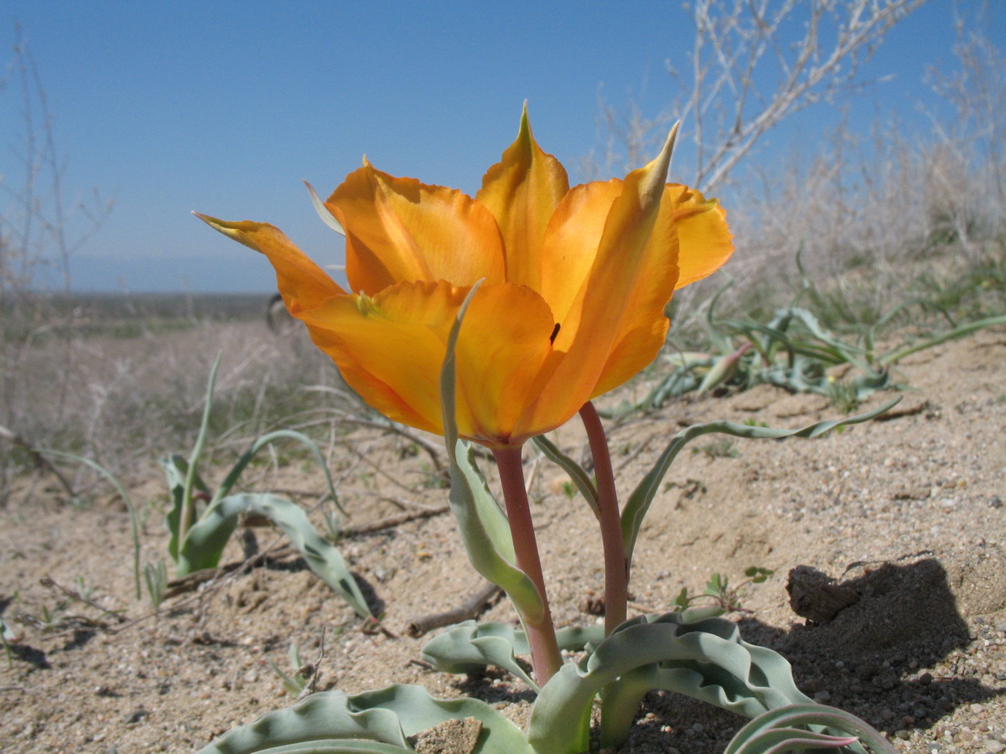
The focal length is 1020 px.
The camera sees the tulip petal near (607, 286) at a depth of 18 cm.
The green plant sprout near (227, 507) appears at a camera distance of 36 cm.
When the flower stem near (527, 562) and the orange tulip flower near (521, 302) are compared by distance to the camera, the closer is the orange tulip flower.
Pixel (701, 561) appears at a camera distance of 32 cm.
Of pixel (690, 226) and pixel (586, 605), the one in front from the camera's view is pixel (690, 226).
